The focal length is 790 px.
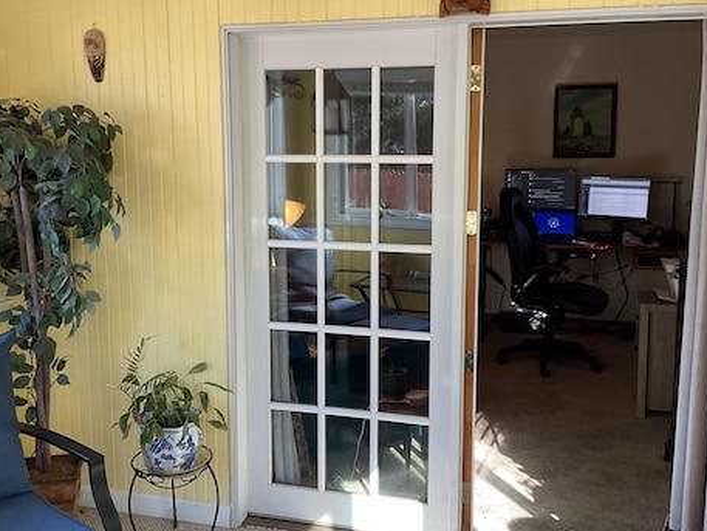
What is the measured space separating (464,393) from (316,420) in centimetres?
62

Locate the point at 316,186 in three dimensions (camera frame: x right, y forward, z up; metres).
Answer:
(-0.14, 2.98, 0.30)

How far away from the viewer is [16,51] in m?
3.11

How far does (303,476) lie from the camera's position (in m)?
3.21

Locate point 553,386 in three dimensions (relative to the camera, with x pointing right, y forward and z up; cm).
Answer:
(123, 489, -74)

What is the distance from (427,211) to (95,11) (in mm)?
1485

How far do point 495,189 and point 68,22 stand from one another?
393cm

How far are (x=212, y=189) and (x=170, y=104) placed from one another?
36 cm

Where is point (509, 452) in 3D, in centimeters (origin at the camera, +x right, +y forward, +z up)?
(77, 391, -92)

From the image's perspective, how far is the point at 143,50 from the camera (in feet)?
9.79

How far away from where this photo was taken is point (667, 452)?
384 cm

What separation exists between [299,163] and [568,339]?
357 centimetres

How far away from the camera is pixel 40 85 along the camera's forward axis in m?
3.11

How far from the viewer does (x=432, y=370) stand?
298 cm

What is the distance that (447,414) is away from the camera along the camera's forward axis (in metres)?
2.98

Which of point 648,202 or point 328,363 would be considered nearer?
point 328,363

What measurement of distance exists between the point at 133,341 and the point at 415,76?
5.02 feet

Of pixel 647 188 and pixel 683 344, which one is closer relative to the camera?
pixel 683 344

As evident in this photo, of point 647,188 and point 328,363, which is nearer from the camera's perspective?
point 328,363

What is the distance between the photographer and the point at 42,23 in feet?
10.1

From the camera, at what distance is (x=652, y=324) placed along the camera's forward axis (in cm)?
415
